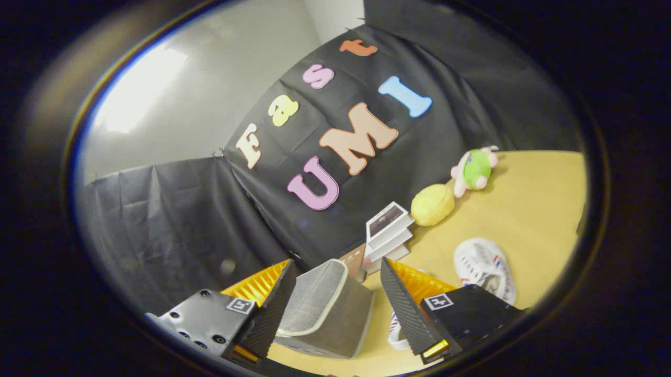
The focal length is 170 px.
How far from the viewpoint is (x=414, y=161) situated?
0.893 meters

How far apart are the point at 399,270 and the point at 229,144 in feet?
5.759

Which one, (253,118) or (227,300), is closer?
(227,300)

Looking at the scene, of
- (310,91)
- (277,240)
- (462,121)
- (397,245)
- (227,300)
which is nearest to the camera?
(227,300)

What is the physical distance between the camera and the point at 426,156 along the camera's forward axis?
2.809ft

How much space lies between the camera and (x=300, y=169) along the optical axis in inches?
44.98

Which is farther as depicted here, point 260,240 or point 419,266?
point 260,240

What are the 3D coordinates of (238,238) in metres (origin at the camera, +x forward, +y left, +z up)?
(0.958, 0.672, -0.327)

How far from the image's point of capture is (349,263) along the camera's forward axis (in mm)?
667

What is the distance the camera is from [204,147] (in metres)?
1.298

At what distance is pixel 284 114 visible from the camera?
107.2 cm

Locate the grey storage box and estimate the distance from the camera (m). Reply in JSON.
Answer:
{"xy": [327, 308], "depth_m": 0.254}

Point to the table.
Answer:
[524, 209]

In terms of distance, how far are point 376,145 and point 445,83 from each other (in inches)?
26.14

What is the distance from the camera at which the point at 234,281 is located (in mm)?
710

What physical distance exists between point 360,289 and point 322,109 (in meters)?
1.115

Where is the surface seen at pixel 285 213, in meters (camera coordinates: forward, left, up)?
(1.233, 0.406, -0.160)

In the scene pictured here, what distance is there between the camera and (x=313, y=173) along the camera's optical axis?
1.118 meters

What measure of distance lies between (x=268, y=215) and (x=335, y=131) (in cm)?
84.7
